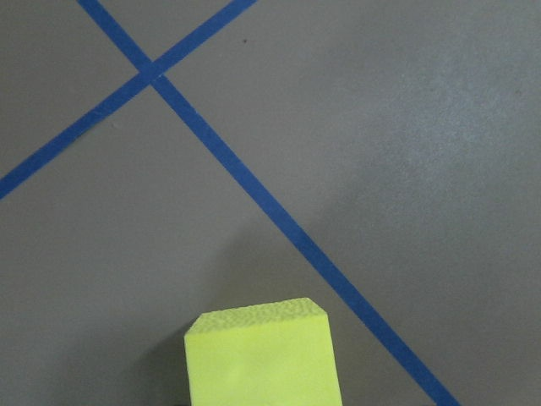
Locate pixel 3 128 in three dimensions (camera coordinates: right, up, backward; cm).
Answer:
(-15.7, 4.3, -22.8)

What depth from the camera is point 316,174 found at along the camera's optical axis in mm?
231

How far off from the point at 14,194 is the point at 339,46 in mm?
211

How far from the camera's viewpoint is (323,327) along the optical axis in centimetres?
16.0

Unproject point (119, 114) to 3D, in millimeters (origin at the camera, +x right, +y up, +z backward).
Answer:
(-90, 52, -231)

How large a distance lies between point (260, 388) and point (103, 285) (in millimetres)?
113

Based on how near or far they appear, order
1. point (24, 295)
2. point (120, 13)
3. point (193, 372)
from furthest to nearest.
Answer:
point (120, 13)
point (24, 295)
point (193, 372)

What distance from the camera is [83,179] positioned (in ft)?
0.74

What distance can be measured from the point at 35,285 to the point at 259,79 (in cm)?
17.5

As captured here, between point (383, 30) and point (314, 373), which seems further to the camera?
point (383, 30)

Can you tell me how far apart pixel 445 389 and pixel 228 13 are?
0.840 ft

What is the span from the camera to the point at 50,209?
223 millimetres

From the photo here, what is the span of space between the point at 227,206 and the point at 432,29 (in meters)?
0.17

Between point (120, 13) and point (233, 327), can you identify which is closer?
point (233, 327)

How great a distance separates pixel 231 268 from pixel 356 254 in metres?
0.07

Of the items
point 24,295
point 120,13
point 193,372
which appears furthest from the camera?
point 120,13

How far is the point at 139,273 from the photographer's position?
221 millimetres

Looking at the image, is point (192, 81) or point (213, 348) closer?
point (213, 348)

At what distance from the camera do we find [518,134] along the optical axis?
9.36 inches

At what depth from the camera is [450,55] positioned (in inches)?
9.55

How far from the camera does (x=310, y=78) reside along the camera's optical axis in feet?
0.78

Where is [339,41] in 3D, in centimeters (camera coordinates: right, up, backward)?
(4.3, 9.9, -24.1)

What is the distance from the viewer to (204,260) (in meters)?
0.22
